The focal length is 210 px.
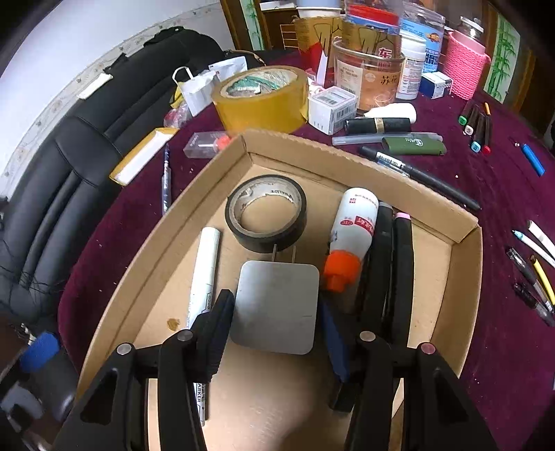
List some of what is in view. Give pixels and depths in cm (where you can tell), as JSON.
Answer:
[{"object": "black tape roll", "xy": [266, 212], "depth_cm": 16.4}, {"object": "maroon tabletop", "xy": [503, 364]}, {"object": "pink knitted cup sleeve", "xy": [465, 71]}, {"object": "white wall charger", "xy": [276, 307], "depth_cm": 10.9}, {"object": "cardboard tray", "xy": [465, 278]}]

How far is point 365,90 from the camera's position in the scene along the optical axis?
17.6cm

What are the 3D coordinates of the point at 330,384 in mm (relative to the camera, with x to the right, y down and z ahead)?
(35, 90, 106)

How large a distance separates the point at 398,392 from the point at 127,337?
0.203m

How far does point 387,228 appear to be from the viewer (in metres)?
0.130

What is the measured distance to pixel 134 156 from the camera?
734 millimetres

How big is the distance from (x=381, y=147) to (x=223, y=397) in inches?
9.95

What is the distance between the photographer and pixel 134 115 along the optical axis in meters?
0.703

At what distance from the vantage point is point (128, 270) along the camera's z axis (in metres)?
0.121

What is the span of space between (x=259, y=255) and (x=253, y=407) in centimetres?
10.7

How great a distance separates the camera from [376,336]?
7.5 centimetres

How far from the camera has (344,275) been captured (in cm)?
11.5

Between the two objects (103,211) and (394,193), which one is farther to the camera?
(103,211)

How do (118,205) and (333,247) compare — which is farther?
(118,205)

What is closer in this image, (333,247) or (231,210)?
(333,247)

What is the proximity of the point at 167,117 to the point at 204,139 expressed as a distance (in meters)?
0.842

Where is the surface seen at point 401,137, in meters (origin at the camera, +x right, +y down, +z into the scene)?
(0.130, -0.104, 0.172)

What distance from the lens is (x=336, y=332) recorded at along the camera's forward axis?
82mm
